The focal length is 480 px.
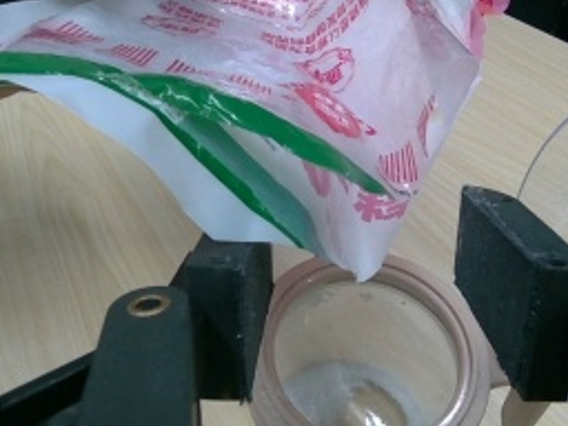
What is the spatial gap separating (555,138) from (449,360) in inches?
3.38

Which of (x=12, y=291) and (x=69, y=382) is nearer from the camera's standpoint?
(x=69, y=382)

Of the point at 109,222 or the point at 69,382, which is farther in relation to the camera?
the point at 109,222

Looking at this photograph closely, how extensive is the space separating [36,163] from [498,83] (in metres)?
0.403

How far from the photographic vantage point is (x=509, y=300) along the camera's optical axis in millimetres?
78

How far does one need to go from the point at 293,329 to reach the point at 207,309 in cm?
10.6

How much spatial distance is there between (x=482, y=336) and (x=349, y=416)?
0.318 feet

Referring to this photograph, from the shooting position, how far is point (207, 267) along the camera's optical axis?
77mm

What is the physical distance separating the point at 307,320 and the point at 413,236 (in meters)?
0.148

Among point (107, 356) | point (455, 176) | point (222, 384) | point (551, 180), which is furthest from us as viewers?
point (455, 176)

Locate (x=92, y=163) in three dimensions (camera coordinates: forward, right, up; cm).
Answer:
(36.4, -14.0, 3.7)

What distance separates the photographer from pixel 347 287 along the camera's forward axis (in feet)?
0.602

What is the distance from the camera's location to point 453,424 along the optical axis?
137 millimetres

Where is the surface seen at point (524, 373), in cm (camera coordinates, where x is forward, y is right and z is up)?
(7.5, 3.9, -2.6)

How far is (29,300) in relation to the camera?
0.925 ft

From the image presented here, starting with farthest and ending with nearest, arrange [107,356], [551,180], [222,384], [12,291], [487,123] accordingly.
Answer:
[487,123], [12,291], [551,180], [222,384], [107,356]

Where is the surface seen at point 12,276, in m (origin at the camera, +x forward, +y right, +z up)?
(0.294, -0.157, -0.036)

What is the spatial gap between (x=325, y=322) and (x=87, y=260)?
175 mm

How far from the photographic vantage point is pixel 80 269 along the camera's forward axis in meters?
0.296

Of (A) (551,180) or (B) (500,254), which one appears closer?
(B) (500,254)

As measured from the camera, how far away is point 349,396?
234mm

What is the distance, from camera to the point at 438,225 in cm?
31.5

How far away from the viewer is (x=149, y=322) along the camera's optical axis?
68 mm
